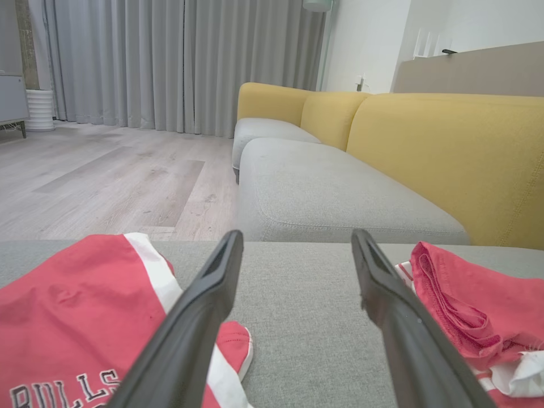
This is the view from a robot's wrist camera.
| the yellow backrest @ <476, 158> z distance from camera | 70.8 cm |
| estimated 3D distance, the yellow backrest @ <476, 158> to pixel <321, 235> | 50.9 cm |
| nearest pick (pixel <132, 87>, pixel <88, 223>) | pixel <88, 223> |
| pixel <191, 139> depth from viewpoint | 310.5 cm |
| camera distance pixel <321, 235> minus pixel <441, 263> | 32.6 cm |
| pixel <126, 251> z-depth | 25.3 cm |
